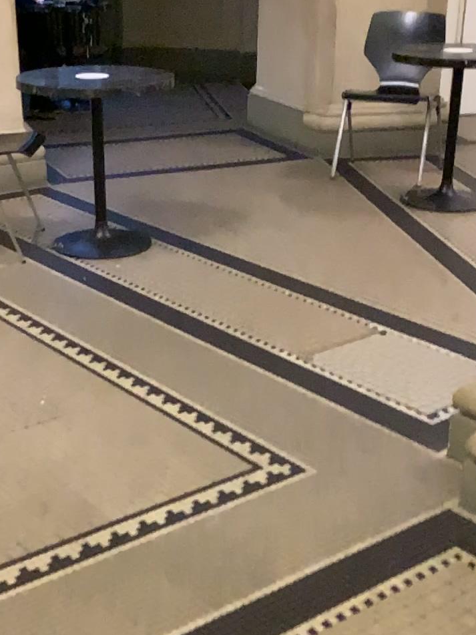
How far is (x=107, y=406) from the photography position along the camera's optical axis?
3100mm

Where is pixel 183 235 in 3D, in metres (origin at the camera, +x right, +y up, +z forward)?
(-0.24, 0.36, 4.71)

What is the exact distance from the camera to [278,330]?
365 centimetres

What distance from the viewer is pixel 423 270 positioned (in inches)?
167

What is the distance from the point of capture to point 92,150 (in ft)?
14.8

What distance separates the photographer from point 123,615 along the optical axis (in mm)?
2173

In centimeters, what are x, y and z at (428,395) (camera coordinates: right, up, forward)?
(56, -23, 315)

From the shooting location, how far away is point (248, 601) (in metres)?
2.23

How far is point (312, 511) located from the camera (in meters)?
2.58

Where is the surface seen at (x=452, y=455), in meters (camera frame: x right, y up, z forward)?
(0.55, -0.35, 2.71)

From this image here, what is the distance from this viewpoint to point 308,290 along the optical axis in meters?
4.03

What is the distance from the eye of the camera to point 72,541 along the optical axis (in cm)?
244
